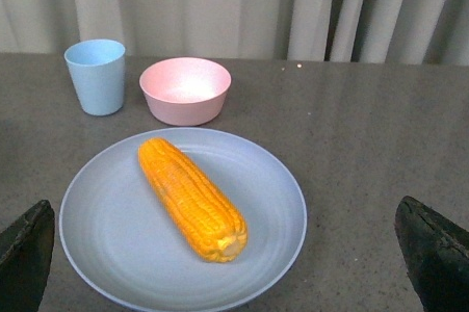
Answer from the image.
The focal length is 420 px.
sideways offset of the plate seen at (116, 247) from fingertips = left 0.07 m
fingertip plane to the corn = 0.20 m
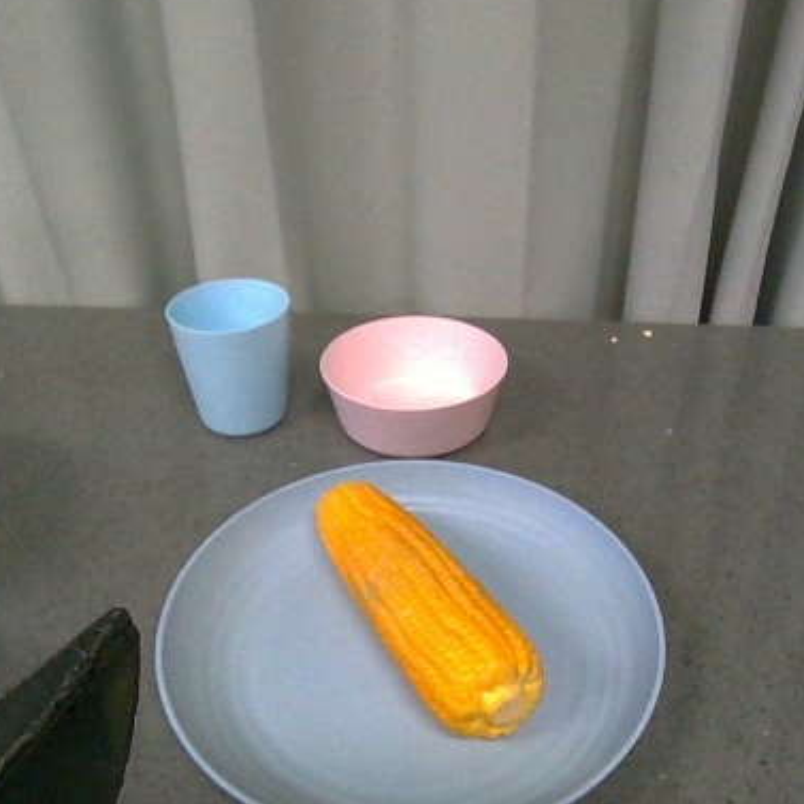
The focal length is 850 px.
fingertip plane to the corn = 0.20 m
